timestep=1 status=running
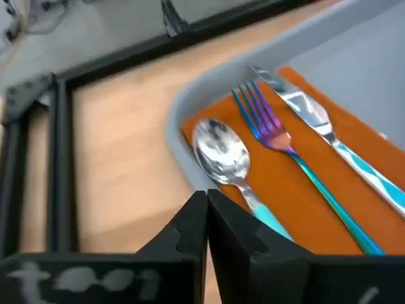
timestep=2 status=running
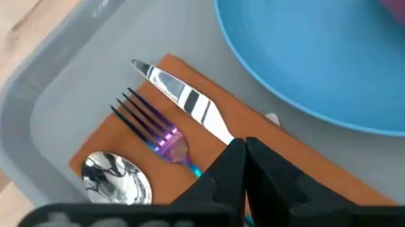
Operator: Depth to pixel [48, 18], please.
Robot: 318 millimetres
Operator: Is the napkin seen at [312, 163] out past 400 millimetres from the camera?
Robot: no
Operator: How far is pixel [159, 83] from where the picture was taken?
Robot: 237 millimetres
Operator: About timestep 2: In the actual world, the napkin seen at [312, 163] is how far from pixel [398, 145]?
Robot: 63 millimetres
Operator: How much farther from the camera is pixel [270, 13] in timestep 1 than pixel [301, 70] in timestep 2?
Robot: 111 millimetres
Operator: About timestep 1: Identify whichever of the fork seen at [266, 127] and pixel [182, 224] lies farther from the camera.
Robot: the fork seen at [266, 127]
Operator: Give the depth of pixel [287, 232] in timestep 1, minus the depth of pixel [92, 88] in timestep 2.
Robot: -76 millimetres
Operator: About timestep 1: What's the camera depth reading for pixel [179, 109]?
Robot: 272 millimetres
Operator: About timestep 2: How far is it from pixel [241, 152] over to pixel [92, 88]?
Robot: 216 millimetres
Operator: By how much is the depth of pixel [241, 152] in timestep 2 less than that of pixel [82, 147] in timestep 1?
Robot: 191 millimetres
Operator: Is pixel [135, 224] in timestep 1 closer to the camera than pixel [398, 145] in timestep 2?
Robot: no
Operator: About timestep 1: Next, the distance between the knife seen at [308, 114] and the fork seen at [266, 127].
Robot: 38 millimetres
